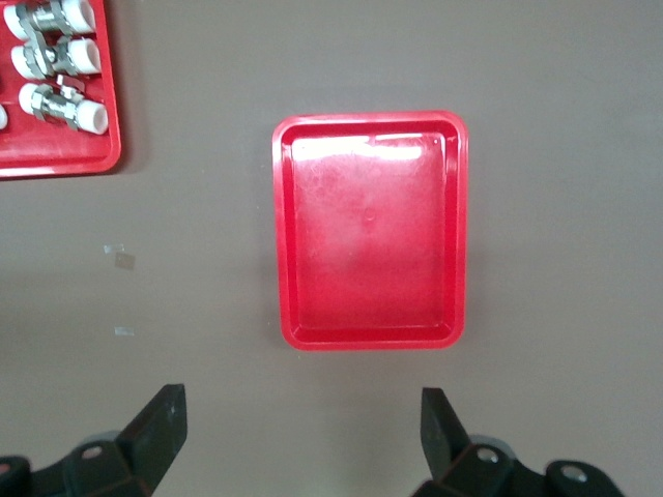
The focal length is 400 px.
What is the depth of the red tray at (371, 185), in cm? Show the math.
Real span ≈ 32.7 cm
Edge pixels: (369, 114), (377, 348)
Apparent span = √((377 − 369)² + (348 − 114)²) = 234 px
Distance from the camera = focal length × real span ÷ apparent span = 400 × 32.7 ÷ 234 = 55.9 cm
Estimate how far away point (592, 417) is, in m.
0.62
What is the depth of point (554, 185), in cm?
56.4
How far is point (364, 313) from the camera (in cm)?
60.4
